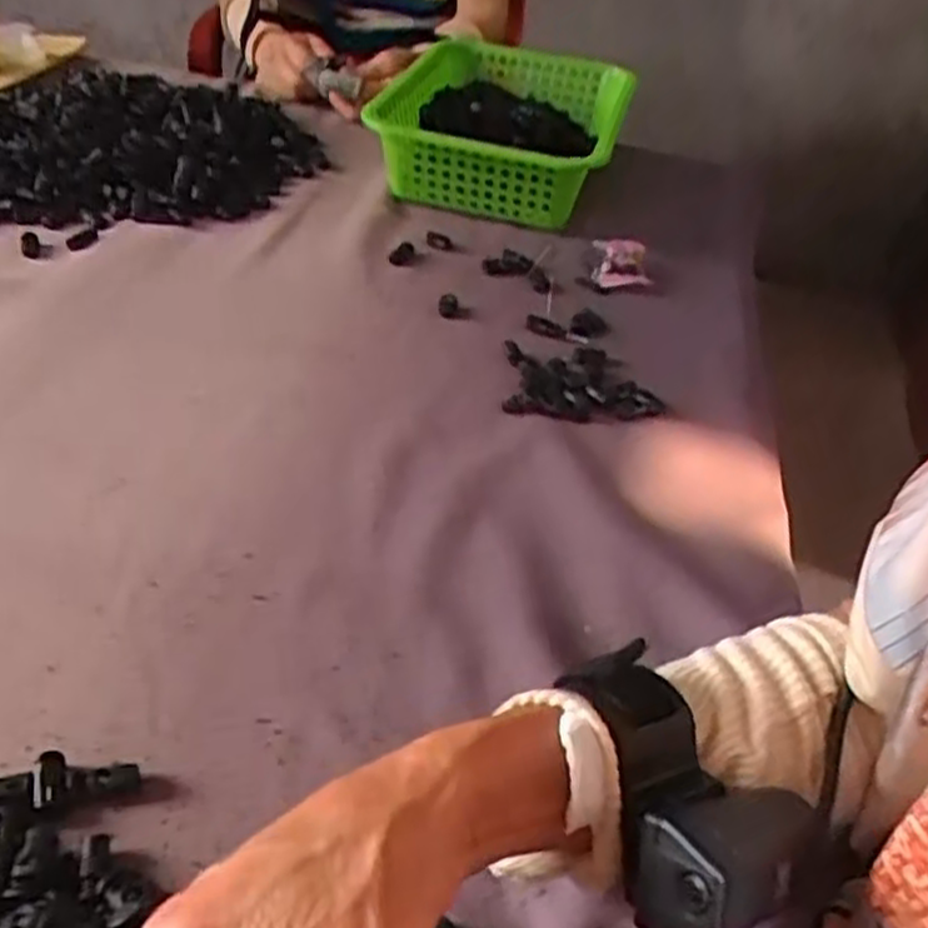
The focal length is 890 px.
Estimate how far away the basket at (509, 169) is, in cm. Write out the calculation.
Opposite edges: (362, 109), (610, 161)
True size ~ 26.3 cm
Size in the image = sqrt((610 - 362)**2 + (161 - 109)**2) = 253 px
Distance from the camera = focal length * true size / size in the image = 890 * 26.3 / 253 = 92.5 cm
